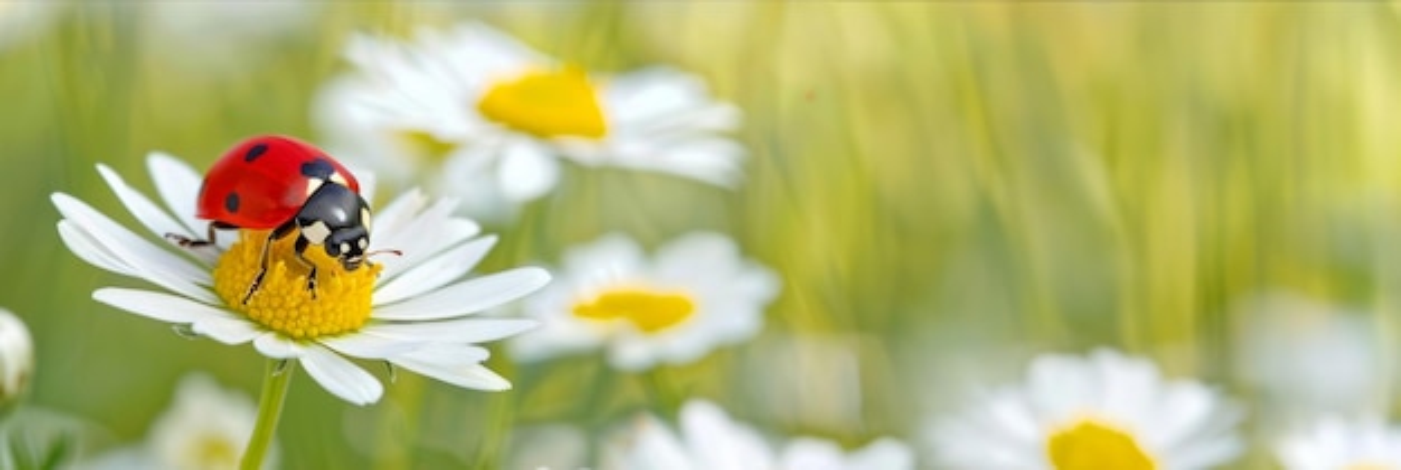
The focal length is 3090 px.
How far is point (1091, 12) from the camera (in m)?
0.239
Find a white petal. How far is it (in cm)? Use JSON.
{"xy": [466, 296], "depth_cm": 12.2}
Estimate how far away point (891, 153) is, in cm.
21.4
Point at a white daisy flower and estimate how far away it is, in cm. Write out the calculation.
Pixel: (343, 301)
Edge pixels: (61, 233), (527, 327)
Size in the image = √((527 − 61)² + (327 − 233)²) = 475 px
True size ≈ 1.9 cm
Distance = focal length × true size ÷ size in the image = 3090 × 1.9 ÷ 475 = 12.4 cm
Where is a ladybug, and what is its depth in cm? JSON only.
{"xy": [285, 202], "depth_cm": 12.8}
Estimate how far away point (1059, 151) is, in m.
0.212
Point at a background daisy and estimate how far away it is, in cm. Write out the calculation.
Pixel: (515, 117)
Edge pixels: (318, 99), (744, 153)
Size in the image = √((744 − 318)² + (153 − 99)²) = 429 px
True size ≈ 2.4 cm
Distance = focal length × true size ÷ size in the image = 3090 × 2.4 ÷ 429 = 17.3 cm
